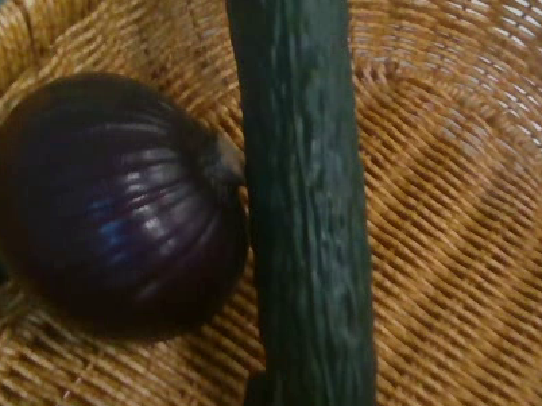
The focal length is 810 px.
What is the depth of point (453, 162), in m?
0.333
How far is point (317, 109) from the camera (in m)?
0.217
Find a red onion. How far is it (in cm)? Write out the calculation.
Location: (113, 205)
Edges: (47, 304), (185, 112)
Size in pixels = √((185 - 47)² + (304 - 112)²) = 236 px
Real size ≈ 6.8 cm
Distance from the camera = focal length × real size / size in pixels = 810 × 6.8 / 236 = 23.3 cm
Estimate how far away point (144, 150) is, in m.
0.226
